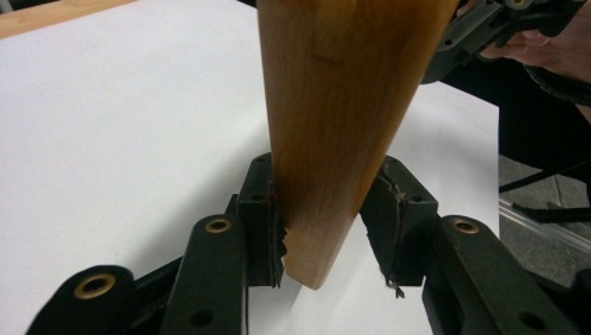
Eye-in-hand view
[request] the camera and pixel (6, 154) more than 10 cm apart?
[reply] yes
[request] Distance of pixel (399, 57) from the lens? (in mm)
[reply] Maybe 44 mm.
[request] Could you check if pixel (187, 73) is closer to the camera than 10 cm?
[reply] no
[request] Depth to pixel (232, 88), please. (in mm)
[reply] 322 mm.
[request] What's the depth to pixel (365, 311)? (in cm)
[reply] Somewhere near 19.1 cm.
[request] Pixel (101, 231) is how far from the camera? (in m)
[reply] It's about 0.192 m away.
